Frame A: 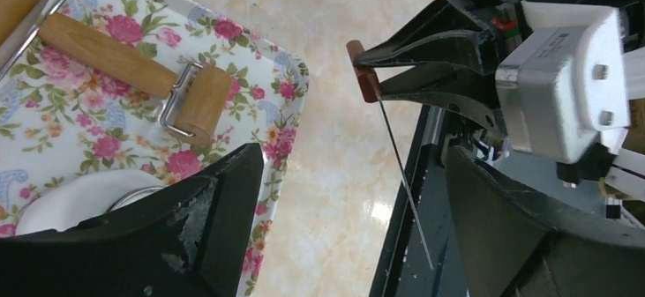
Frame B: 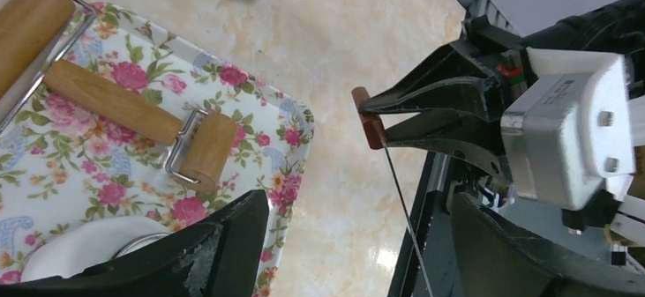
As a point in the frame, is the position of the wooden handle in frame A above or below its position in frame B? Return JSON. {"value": "above"}
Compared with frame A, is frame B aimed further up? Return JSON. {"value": "yes"}
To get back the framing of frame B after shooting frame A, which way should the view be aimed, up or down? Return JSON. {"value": "up"}
